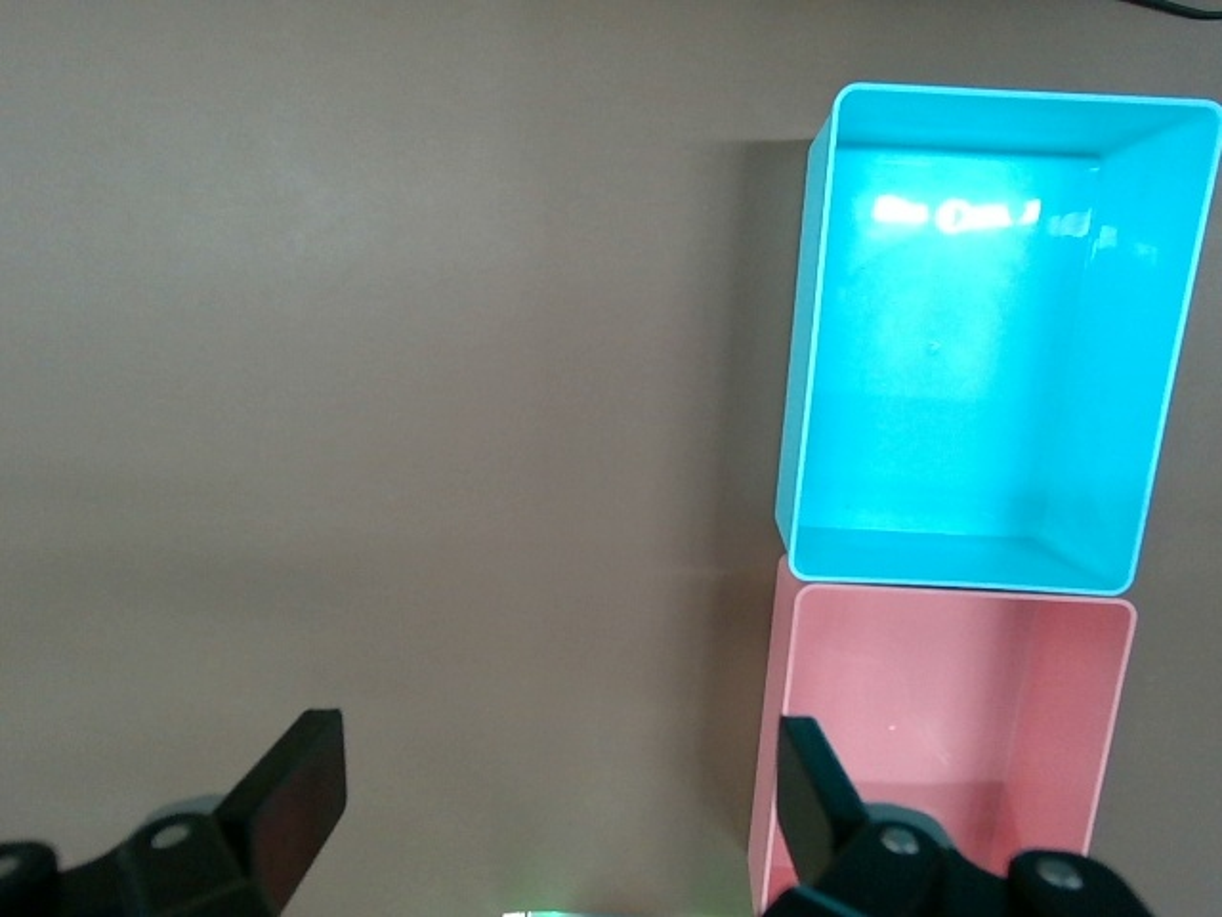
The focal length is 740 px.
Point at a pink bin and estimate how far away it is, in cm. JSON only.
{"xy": [965, 705], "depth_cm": 63.4}
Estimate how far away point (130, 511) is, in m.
0.609
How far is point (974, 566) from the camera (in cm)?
54.4
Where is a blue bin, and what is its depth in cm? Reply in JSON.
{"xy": [1003, 239], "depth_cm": 56.1}
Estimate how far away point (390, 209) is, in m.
0.559
